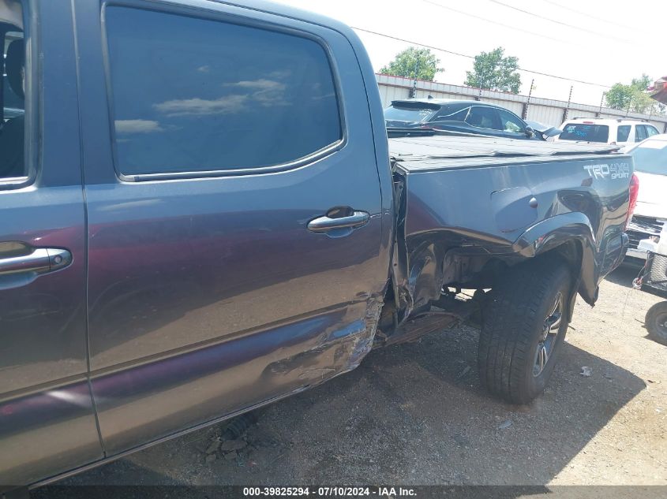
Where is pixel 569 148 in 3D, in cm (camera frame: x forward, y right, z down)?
(379, 179, -77)

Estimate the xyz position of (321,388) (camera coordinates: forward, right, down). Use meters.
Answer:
(3.20, -0.08, 0.89)

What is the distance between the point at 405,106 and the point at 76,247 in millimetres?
7348

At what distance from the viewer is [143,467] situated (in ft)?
7.93

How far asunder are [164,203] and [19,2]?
68 cm

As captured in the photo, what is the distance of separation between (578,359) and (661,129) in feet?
114

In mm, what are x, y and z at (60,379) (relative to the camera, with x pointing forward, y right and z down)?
(1437, -783, 374)

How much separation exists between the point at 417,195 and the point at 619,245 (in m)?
2.37

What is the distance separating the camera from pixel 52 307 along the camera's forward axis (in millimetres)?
1365

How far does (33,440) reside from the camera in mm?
1403

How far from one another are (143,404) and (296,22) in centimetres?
152

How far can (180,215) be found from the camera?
1.57 metres

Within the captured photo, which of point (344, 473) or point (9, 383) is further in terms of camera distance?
point (344, 473)

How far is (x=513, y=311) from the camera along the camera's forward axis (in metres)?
2.94

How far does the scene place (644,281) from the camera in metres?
4.70

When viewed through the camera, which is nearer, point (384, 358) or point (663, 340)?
point (384, 358)

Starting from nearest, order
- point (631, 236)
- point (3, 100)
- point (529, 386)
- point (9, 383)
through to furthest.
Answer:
point (9, 383) → point (3, 100) → point (529, 386) → point (631, 236)

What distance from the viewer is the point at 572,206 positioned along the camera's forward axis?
298cm

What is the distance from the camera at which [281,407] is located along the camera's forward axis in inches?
118

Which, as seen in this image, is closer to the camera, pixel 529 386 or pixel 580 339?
pixel 529 386

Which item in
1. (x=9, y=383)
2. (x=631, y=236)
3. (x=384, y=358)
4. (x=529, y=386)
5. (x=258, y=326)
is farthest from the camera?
(x=631, y=236)

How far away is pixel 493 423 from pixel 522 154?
5.46 feet

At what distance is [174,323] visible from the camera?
5.31 feet
